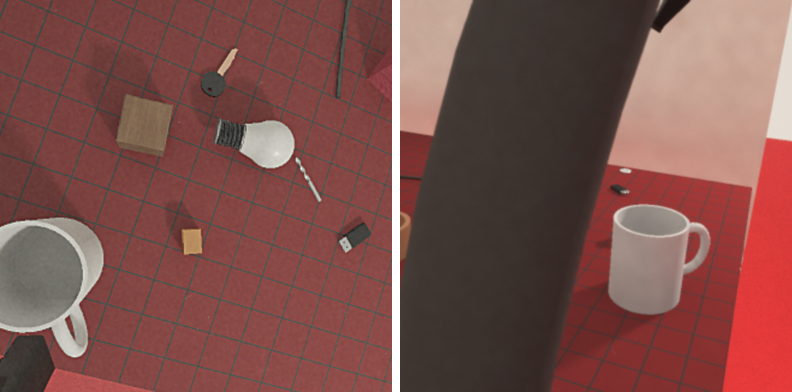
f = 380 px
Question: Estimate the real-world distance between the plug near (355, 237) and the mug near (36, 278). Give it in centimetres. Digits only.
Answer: 31.3

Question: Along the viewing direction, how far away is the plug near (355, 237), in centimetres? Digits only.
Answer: 38.8

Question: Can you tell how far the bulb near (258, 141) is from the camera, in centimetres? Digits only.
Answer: 34.7

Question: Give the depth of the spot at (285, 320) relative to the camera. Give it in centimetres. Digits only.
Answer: 38.5

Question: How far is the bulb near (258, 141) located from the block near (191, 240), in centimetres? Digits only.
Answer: 11.0

